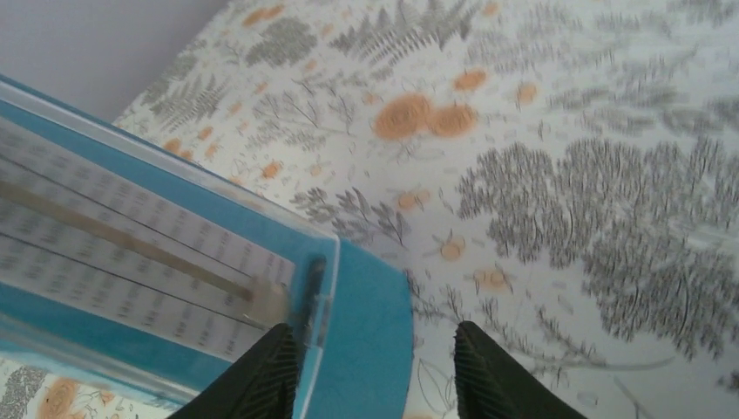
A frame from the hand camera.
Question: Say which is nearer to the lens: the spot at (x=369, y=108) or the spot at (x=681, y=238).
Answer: The spot at (x=681, y=238)

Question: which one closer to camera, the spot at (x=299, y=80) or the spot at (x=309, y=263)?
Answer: The spot at (x=309, y=263)

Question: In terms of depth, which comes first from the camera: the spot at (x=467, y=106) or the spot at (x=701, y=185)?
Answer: The spot at (x=701, y=185)

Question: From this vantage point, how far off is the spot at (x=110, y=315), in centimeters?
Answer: About 10.9 centimeters

